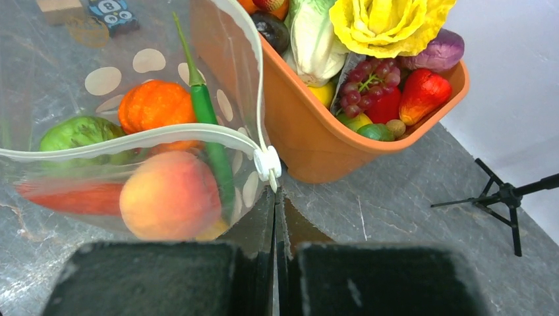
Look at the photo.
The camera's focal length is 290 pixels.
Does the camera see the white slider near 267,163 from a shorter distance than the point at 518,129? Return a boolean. True
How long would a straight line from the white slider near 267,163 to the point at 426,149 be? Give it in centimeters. 50.6 centimeters.
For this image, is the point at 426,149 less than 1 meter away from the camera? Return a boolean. True
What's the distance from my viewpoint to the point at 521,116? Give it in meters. 0.513 meters.
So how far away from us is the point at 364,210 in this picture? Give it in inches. 17.4 inches.
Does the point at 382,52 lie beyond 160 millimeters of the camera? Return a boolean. True
